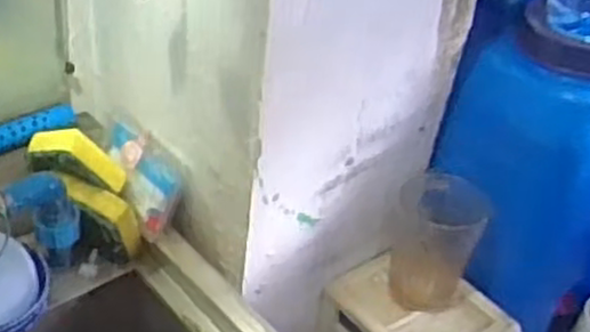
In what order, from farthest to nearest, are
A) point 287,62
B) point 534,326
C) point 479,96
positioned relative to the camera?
point 534,326 → point 479,96 → point 287,62

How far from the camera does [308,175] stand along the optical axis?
0.79 m

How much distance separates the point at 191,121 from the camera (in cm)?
77.7

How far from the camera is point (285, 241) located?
83.1 centimetres

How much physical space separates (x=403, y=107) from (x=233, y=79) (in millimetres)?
208

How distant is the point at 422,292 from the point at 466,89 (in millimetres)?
218

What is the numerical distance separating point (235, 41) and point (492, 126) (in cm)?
34.1

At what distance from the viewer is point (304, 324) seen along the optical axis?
991 mm

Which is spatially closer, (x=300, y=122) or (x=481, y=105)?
(x=300, y=122)

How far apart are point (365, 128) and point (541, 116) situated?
172 mm

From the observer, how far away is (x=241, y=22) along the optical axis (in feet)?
2.16

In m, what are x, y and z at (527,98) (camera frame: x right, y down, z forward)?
(0.222, -0.063, 0.855)

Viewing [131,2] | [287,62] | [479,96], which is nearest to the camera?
[287,62]

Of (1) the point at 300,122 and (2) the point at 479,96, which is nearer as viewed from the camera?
(1) the point at 300,122

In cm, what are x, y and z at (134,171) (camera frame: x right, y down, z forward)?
(-15.9, 0.5, 82.0)

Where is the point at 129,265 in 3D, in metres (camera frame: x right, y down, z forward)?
(-0.165, 0.099, 0.821)

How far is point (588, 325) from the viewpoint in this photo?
3.437 feet

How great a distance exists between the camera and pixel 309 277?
3.031ft

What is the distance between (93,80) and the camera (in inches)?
35.24

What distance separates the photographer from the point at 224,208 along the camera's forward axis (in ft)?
2.57

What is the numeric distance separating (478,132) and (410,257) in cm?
14.8

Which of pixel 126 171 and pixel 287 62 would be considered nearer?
pixel 287 62

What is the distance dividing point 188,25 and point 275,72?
103mm
